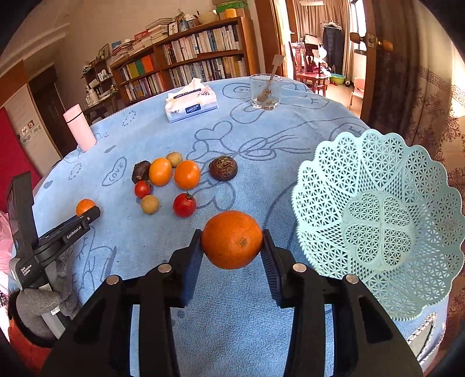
<question>If the arm must grab whichever item is horizontally nearer the right edge of the image, which does it take, the tissue pack or the pink bottle at (83, 134)?</question>
<answer>the tissue pack</answer>
<question>In the sentence 'the tomato at (184, 204) is ___ than the tissue pack', which word makes the sentence true, bigger or smaller?</question>
<answer>smaller</answer>
<question>If a scanner read this picture from top to bottom, which of the tomato at (184, 204) or the tissue pack would get scanned last?</question>
<answer>the tomato</answer>
<question>Suppose the image were accidentally flipped top-to-bottom. On which side of centre would the pink bottle at (83, 134) then be, left or right?</question>
<answer>left</answer>
<question>With y measured upward from the image's bottom edge, which of the large orange at (231, 238) or the pink bottle at (83, 134) comes first when sorting by y ascending?</question>
<answer>the large orange</answer>
<question>Would the large orange at (231, 238) take up more room on the table than the tissue pack?</question>
<answer>no</answer>
